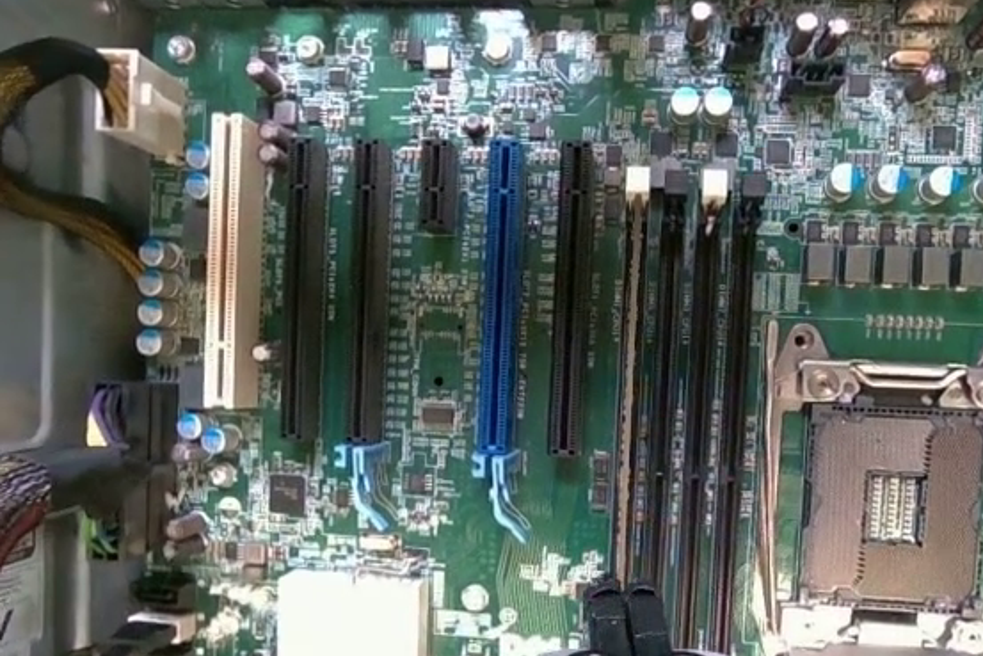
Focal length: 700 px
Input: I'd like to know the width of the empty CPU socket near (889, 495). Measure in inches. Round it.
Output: 2
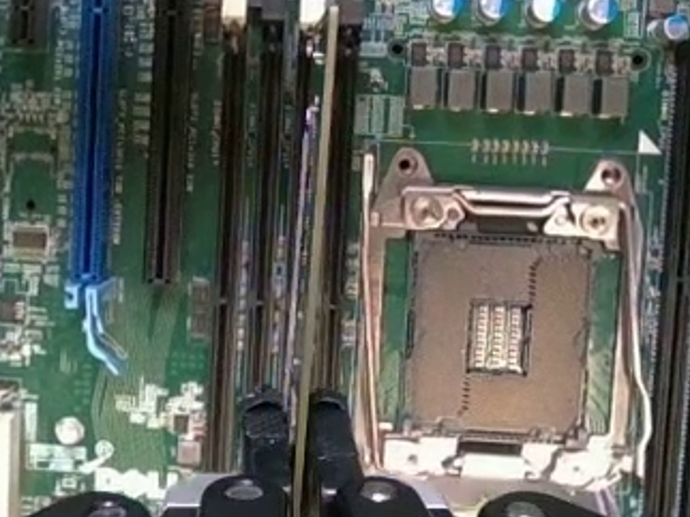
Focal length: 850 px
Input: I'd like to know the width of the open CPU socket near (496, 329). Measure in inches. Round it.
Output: 3
